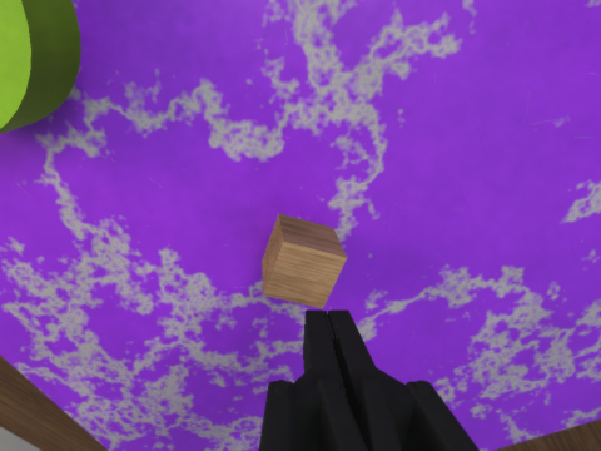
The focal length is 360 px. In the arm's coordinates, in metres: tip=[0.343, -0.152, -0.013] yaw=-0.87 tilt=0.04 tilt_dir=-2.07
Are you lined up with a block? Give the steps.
Block: at (302, 262)
Going straight down, the gripper lands at: (306, 261)
Error right in the image ≈ -0.003 m
Error up in the image ≈ 0.000 m
Image right, in the arm's axes = (cos(yaw), sin(yaw)) = (cos(-0.87), sin(-0.87)) = (0.645, -0.764)
Image up, in the arm's axes = (-sin(yaw), cos(yaw)) = (0.764, 0.645)
Move = error right × image right + error up × image up = -0.003 × (0.645, -0.764) + 0.000 × (0.764, 0.645) = (-0.002, 0.002) m
Target = tip + move = (0.343, -0.152) + (-0.002, 0.002) = (0.341, -0.150) m
Distance to move = √((-0.002)² + 0.002²) = 0.003 m
Lined up (within 0.02 m)? 0.003 < 0.02, so yes
